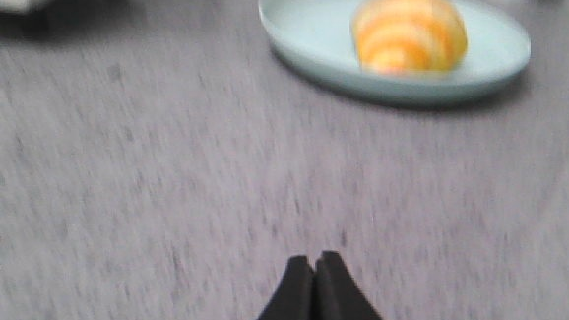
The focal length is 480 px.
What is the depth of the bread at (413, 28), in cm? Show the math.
True size ~ 7.8 cm
Endpoints: (352, 33), (463, 25)
Size in pixels = sqrt((463 - 352)**2 + (33 - 25)**2) = 111 px
Depth = focal length * true size / size in pixels = 480 * 7.8 / 111 = 33.7 cm
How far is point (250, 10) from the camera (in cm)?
44.8
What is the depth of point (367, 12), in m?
0.348
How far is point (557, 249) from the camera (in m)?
0.219
